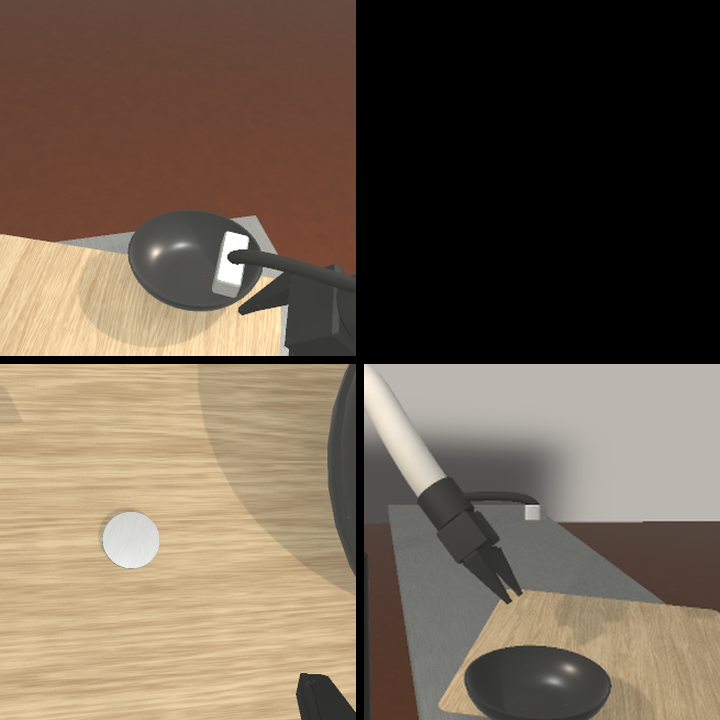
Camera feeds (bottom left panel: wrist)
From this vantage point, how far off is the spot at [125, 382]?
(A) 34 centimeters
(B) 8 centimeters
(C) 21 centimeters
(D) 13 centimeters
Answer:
(C) 21 centimeters
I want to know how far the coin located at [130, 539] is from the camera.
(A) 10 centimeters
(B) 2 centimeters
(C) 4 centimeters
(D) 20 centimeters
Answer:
(D) 20 centimeters
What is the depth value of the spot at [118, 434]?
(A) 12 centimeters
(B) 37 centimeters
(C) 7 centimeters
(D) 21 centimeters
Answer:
(D) 21 centimeters
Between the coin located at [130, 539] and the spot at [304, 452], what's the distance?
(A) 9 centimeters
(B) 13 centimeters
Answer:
(A) 9 centimeters
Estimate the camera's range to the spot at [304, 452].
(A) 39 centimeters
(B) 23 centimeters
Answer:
(B) 23 centimeters
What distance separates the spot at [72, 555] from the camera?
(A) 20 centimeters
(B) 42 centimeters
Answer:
(A) 20 centimeters
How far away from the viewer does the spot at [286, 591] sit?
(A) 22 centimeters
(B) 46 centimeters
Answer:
(A) 22 centimeters
